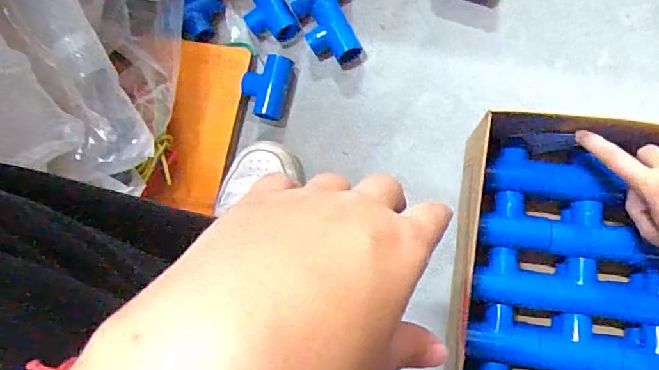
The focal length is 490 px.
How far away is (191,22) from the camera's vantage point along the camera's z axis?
0.558 m

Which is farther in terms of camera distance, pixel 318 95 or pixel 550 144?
pixel 318 95

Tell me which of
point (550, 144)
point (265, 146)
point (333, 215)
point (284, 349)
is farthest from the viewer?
point (265, 146)

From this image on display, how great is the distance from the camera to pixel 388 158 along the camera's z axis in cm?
53.9

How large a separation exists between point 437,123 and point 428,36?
0.097 m

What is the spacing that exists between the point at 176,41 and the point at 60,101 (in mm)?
136

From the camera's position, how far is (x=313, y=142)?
0.559 meters

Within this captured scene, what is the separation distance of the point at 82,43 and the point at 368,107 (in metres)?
0.288

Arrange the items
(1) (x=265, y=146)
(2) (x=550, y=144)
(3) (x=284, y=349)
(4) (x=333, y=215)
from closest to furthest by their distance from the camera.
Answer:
(3) (x=284, y=349) < (4) (x=333, y=215) < (2) (x=550, y=144) < (1) (x=265, y=146)

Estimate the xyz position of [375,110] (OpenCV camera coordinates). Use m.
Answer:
(0.052, -0.082, 0.547)

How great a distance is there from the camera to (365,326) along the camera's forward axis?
0.423 ft

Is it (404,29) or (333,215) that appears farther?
(404,29)

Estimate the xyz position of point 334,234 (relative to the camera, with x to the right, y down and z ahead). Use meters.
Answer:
(0.001, 0.015, 0.144)

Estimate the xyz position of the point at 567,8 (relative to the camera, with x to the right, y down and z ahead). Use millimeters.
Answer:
(249, -185, 510)

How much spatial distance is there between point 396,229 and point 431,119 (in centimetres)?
39.4

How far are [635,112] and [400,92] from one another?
0.238 meters

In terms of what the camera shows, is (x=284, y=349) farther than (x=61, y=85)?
No

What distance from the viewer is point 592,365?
1.405 feet

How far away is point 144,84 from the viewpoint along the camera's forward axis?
533mm

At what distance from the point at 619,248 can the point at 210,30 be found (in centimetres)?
47.6

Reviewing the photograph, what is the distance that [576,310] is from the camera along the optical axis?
0.435 meters

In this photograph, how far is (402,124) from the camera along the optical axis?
1.768 feet

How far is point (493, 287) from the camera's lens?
446 mm
